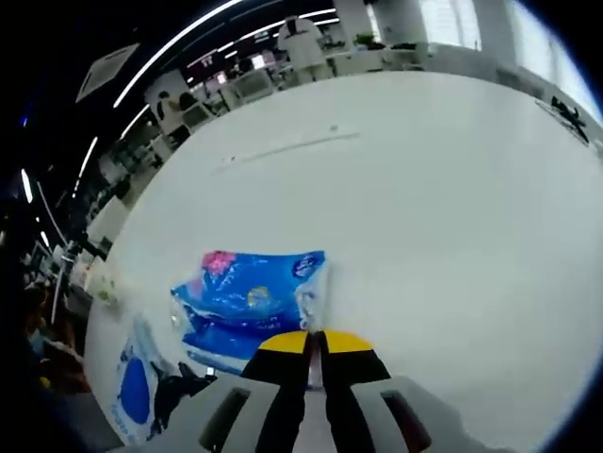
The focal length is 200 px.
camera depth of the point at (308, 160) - 10.4 inches.
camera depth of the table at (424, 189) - 7.0 inches.
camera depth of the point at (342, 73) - 81.8 inches.
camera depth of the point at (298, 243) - 7.3 inches.
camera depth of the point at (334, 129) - 11.9 inches.
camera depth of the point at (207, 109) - 74.2 inches.
